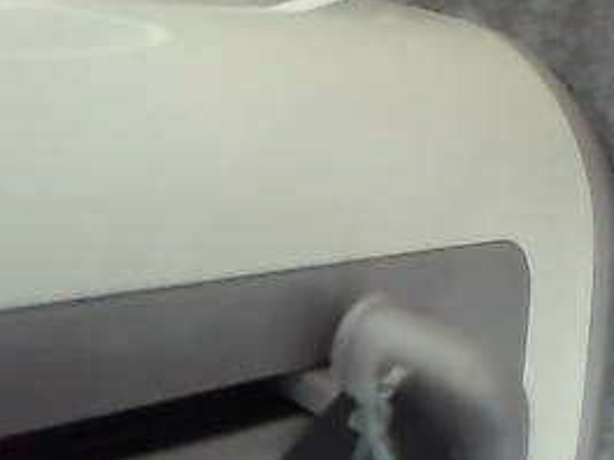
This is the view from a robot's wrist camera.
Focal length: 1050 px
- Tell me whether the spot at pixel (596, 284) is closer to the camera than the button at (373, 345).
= no
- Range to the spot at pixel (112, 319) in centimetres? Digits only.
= 12
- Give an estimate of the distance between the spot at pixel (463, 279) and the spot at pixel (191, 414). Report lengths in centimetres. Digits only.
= 5
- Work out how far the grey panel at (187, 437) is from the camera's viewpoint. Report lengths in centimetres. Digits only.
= 13
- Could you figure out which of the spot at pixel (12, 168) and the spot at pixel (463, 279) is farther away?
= spot at pixel (463, 279)
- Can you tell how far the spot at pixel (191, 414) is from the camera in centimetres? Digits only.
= 14
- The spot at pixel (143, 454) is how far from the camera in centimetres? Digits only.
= 13
